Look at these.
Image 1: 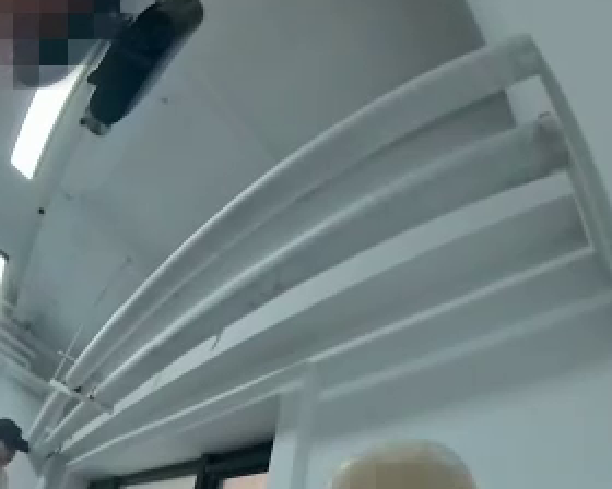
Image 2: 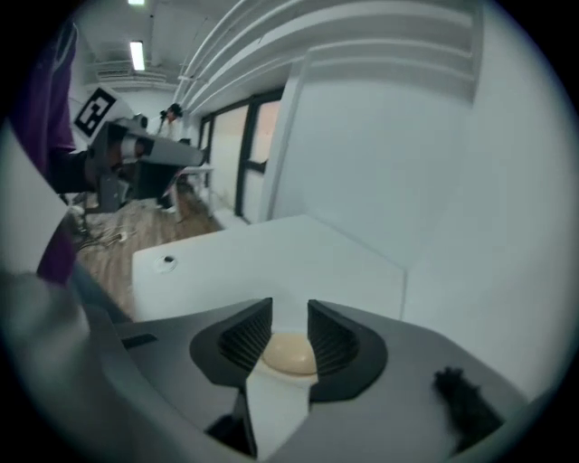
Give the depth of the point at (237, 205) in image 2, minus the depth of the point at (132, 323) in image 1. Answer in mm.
592 millimetres

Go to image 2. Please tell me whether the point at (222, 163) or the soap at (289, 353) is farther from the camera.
the point at (222, 163)

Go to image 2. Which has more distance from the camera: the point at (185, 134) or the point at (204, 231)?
the point at (185, 134)

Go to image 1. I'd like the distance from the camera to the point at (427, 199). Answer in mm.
approx. 832 millimetres

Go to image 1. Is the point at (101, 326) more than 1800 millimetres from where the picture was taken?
yes

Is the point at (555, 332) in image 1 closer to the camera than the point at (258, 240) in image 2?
no

